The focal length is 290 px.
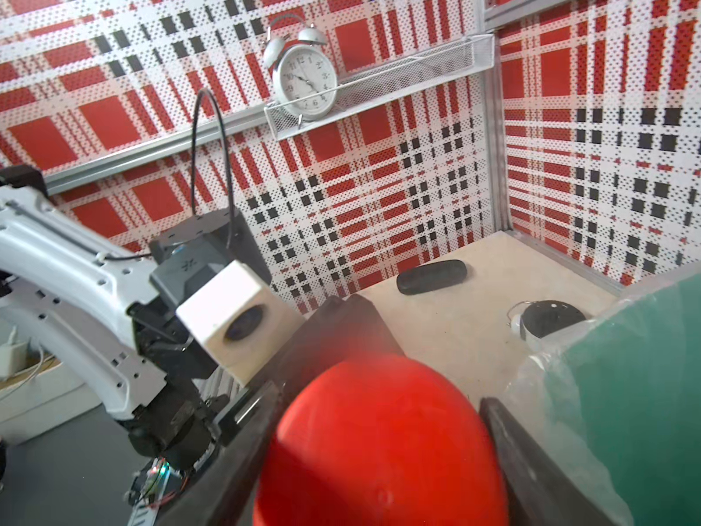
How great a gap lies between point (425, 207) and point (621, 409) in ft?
2.044

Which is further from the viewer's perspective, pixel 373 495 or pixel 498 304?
pixel 498 304

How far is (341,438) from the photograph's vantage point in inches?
3.17

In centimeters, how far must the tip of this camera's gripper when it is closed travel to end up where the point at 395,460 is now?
2.0

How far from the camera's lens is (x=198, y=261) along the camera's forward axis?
0.454 feet

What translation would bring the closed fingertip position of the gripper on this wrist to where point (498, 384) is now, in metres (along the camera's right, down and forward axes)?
(0.217, 0.123, 0.336)

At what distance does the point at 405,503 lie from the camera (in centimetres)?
7.1

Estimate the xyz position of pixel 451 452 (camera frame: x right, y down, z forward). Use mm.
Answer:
(27, 47, 76)

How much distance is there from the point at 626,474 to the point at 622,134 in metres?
0.463

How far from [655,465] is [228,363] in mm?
342

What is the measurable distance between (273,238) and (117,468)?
1.543 feet

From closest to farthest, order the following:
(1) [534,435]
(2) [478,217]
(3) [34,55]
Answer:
(1) [534,435], (3) [34,55], (2) [478,217]

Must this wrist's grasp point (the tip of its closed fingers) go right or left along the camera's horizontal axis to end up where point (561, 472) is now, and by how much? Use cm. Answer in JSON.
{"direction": "right", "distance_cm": 3.7}

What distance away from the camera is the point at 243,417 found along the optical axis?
176 mm

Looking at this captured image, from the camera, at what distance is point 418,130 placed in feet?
2.237

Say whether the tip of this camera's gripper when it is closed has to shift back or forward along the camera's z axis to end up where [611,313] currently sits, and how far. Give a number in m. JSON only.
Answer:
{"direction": "forward", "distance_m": 0.070}

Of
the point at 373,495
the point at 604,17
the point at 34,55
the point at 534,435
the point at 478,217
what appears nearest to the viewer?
the point at 373,495

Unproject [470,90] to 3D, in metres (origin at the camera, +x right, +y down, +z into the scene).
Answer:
(0.285, -0.379, 0.663)

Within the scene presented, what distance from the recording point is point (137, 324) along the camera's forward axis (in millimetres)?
268

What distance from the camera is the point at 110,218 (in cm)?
64.8

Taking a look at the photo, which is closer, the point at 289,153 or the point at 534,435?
the point at 534,435

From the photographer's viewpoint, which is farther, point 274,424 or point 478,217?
point 478,217

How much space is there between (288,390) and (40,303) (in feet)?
1.207

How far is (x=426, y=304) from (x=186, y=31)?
65.4 cm

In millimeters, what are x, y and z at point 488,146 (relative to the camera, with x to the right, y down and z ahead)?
(354, -278, 716)

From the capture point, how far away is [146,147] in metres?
0.580

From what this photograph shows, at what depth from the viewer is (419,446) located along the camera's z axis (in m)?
0.077
